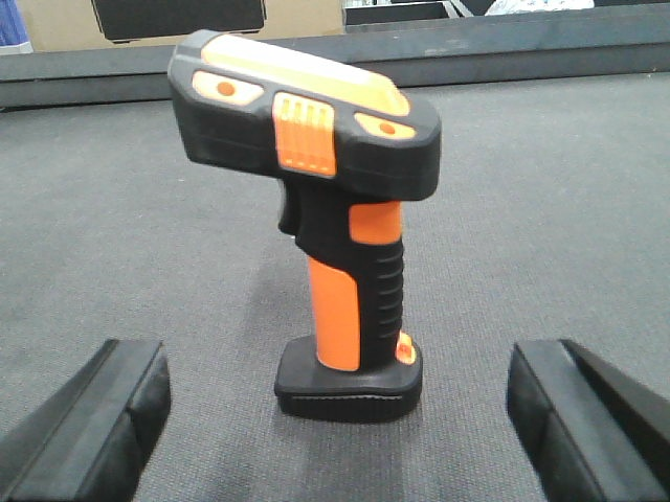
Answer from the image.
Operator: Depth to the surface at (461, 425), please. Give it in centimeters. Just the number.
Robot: 26.0
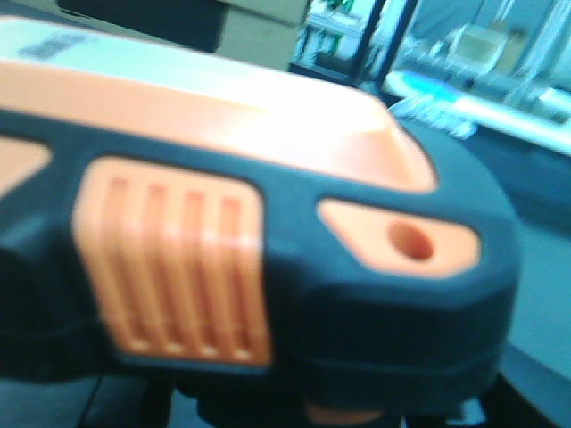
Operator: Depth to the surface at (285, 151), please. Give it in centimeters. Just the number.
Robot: 6.2
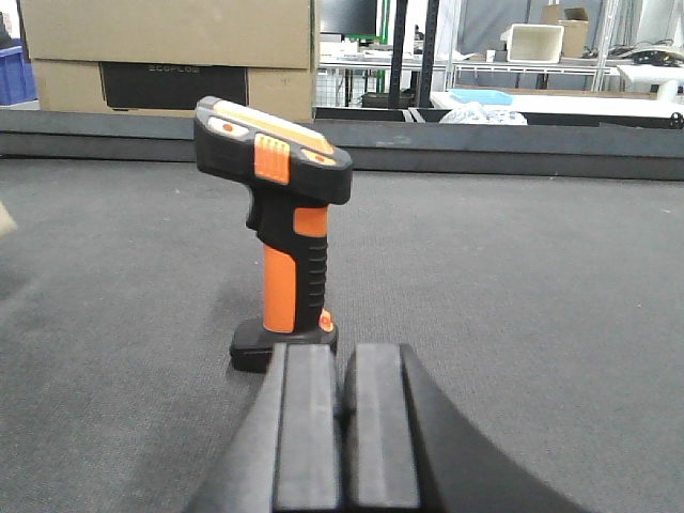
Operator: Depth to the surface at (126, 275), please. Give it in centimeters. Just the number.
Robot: 52.0
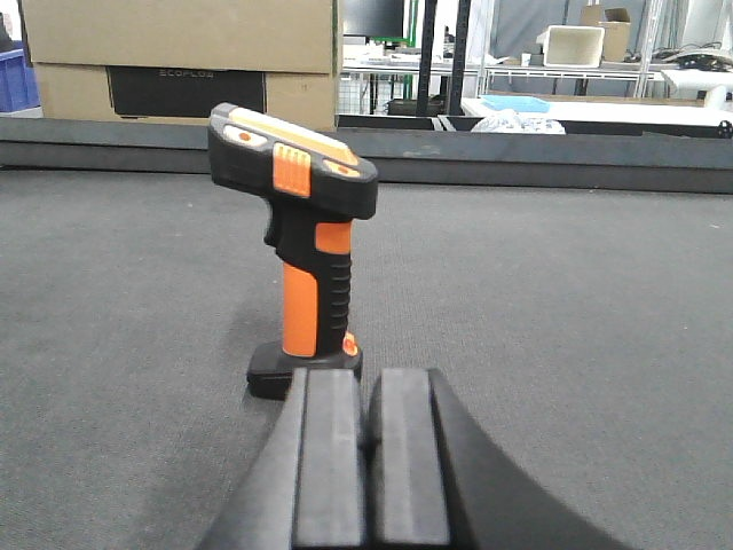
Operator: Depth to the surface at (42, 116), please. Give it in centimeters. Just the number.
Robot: 93.0
